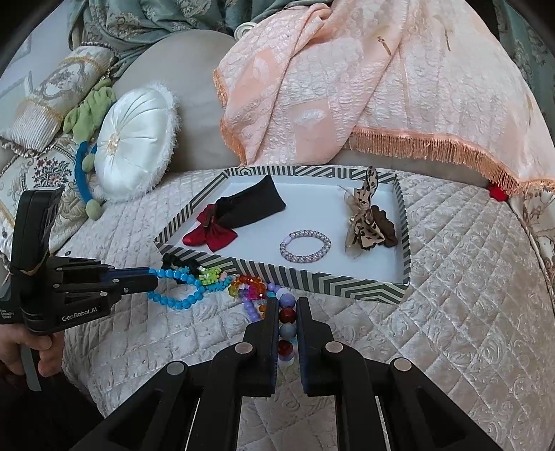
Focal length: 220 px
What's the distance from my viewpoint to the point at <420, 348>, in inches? 5.8 in
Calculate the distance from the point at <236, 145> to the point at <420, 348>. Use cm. 54.1 cm
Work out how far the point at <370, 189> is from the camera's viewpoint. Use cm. 27.6 cm
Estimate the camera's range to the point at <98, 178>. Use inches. 21.6 in
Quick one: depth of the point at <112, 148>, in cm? 50.7 cm
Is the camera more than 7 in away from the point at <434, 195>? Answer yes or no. yes
